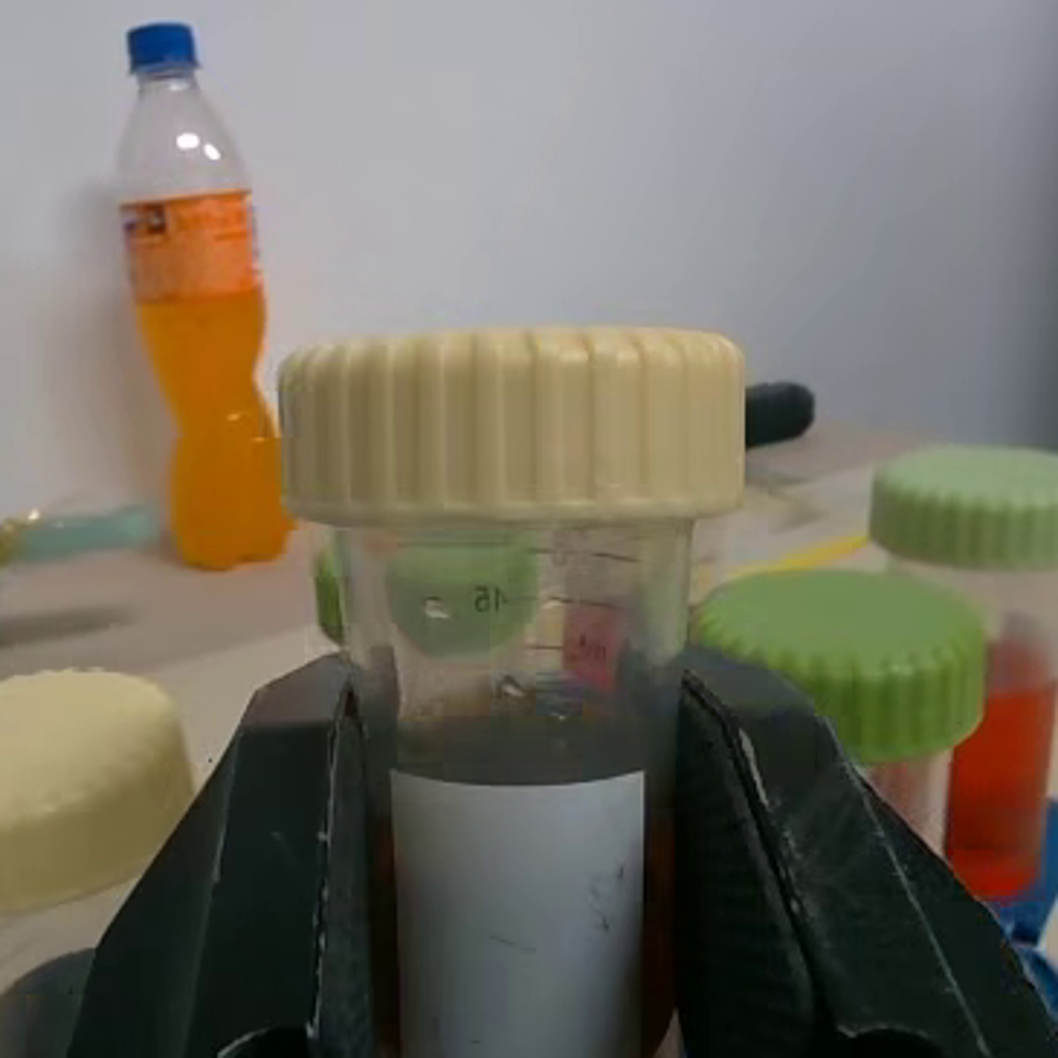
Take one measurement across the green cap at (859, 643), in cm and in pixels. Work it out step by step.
Real size ≈ 3.1 cm
Edge pixels: (767, 575), (972, 727)
Apparent size = sqrt((972 - 767)^2 + (727 - 575)^2) = 255 px
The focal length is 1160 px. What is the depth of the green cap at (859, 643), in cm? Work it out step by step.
Depth = focal length * real size / apparent size = 1160 * 3.1 / 255 = 14.1 cm
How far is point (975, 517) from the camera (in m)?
0.178
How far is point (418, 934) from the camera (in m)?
0.080
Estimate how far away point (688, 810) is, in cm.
8.0
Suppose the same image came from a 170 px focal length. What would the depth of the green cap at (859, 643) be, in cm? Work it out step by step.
Depth = focal length * real size / apparent size = 170 * 3.1 / 255 = 2.1 cm
